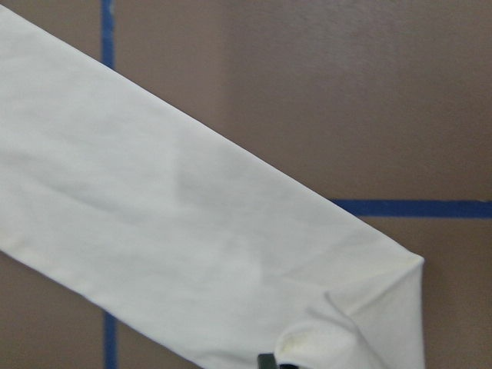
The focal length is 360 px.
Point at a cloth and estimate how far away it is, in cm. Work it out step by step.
Pixel: (128, 203)
Opposite edges: (130, 325), (236, 145)
Apparent size = sqrt((236 - 130)^2 + (325 - 145)^2) = 209 px
Actual size: about 13.9 cm
Distance = focal length * actual size / apparent size = 360 * 13.9 / 209 = 23.9 cm
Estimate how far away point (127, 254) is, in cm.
23.7
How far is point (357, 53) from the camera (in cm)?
21.1
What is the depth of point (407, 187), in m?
0.20
